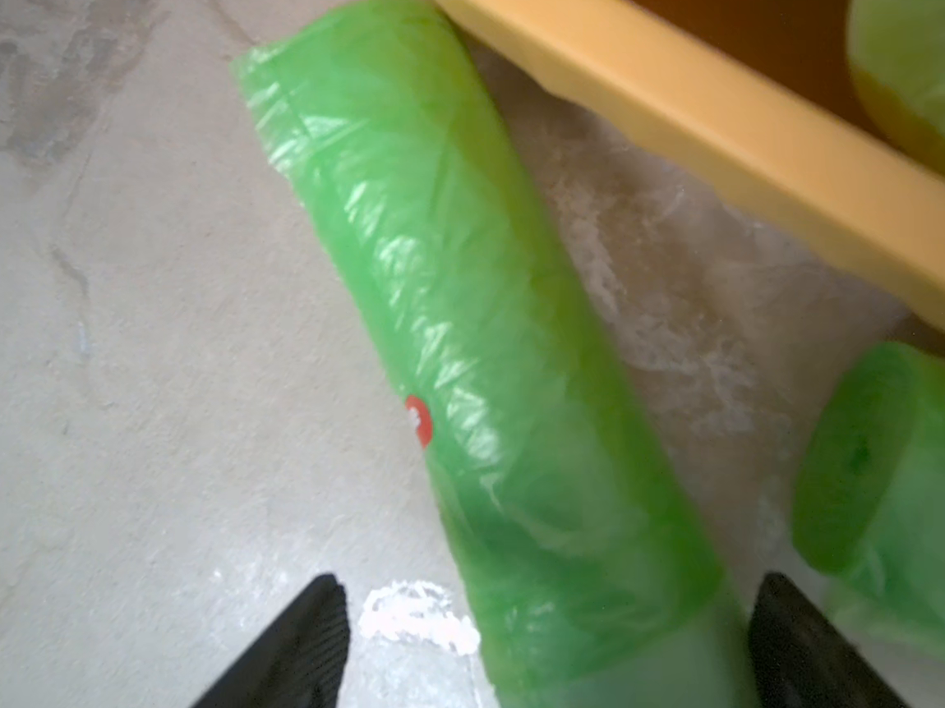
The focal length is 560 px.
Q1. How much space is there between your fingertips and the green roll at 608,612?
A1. 13 millimeters in a straight line.

